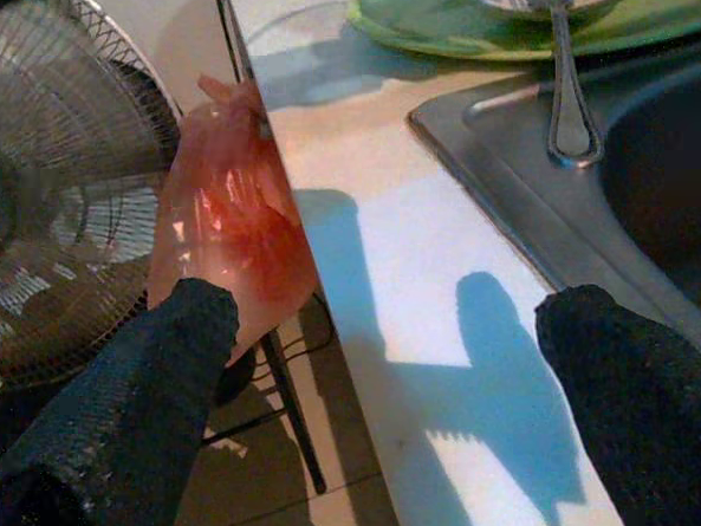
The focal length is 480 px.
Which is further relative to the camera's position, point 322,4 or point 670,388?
point 322,4

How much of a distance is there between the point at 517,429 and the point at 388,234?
8.8cm

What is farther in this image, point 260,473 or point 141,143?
point 260,473

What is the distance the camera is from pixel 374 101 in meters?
0.264

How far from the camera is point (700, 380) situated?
0.211 feet

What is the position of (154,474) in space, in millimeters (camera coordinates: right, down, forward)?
(-28, 30, 68)

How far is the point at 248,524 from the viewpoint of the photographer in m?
0.819

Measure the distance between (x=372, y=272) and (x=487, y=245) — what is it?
0.139 ft

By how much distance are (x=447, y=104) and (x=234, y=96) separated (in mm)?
325

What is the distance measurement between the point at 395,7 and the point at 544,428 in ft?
1.044

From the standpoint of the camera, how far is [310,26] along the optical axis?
0.387 m

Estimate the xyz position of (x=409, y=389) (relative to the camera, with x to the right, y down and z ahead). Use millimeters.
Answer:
(17, 36, 135)

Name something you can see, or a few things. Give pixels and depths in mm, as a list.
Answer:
- red bag (232, 216): 473 mm
- fan (54, 216): 511 mm

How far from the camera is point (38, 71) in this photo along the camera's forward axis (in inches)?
17.90

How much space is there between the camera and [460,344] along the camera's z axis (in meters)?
0.142

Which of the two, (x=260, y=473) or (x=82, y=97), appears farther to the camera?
(x=260, y=473)

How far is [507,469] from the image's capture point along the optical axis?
11.5 centimetres

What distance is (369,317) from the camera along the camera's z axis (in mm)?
157
